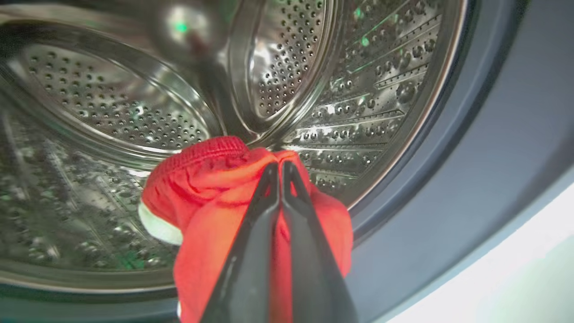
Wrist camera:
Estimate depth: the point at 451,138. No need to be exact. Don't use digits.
One hundred sixty-five millimetres.
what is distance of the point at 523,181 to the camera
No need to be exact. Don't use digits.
One hundred twenty-four millimetres.
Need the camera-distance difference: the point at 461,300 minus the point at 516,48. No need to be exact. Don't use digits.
Ninety-four millimetres.
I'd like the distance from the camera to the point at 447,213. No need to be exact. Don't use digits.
One hundred sixty-four millimetres.
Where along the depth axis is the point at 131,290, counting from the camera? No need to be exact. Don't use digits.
One hundred sixty-eight millimetres.
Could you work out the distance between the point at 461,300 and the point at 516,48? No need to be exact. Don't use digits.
Two hundred twenty-nine millimetres.
